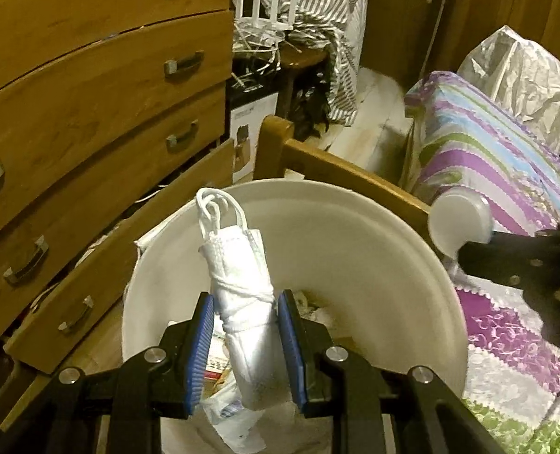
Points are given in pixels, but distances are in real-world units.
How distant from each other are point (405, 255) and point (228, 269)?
17.3 centimetres

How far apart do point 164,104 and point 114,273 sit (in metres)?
0.389

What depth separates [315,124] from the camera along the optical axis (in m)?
1.139

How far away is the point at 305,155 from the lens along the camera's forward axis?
0.998ft

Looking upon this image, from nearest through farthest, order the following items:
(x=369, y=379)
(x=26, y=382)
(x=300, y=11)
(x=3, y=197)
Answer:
(x=369, y=379) < (x=3, y=197) < (x=26, y=382) < (x=300, y=11)

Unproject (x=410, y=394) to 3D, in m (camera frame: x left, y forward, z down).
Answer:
(-0.036, 0.060, 0.043)

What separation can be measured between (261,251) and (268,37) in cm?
99.3

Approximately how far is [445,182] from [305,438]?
1.313 feet

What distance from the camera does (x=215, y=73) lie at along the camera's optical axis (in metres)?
0.579

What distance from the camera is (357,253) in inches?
10.49

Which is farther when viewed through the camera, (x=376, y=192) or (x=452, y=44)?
(x=452, y=44)

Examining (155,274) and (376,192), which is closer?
(155,274)

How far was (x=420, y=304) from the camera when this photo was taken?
21.9cm

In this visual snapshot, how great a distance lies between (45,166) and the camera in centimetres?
31.0

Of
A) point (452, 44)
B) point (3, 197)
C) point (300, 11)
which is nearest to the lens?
point (3, 197)

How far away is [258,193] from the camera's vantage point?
23.9cm

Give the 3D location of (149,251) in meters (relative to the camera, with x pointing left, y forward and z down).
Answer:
(0.084, 0.171, 0.016)

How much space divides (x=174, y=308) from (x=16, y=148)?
315mm

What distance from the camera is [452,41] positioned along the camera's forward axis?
4.425 feet

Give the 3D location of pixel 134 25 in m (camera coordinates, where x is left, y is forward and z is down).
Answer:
(0.222, 0.331, -0.330)

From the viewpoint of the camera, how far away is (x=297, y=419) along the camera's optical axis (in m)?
0.268

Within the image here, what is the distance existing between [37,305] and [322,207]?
0.538 m

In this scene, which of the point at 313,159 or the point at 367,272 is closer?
the point at 367,272
